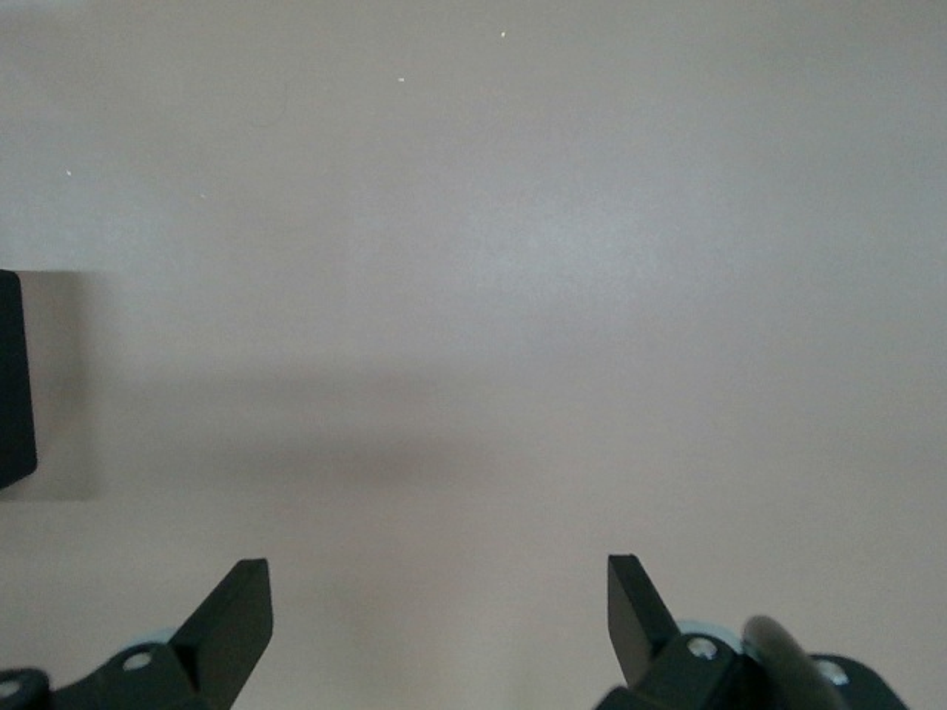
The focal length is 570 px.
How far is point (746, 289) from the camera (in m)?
0.610
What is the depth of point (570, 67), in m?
0.586
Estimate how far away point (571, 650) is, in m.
0.655
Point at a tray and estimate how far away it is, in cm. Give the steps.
Location: (12, 377)
Edge pixels: (19, 278), (19, 481)
Size in the image = 481 - 278 = 203 px
True size ~ 21.1 cm
Depth = focal length * true size / size in the image = 570 * 21.1 / 203 = 59.2 cm
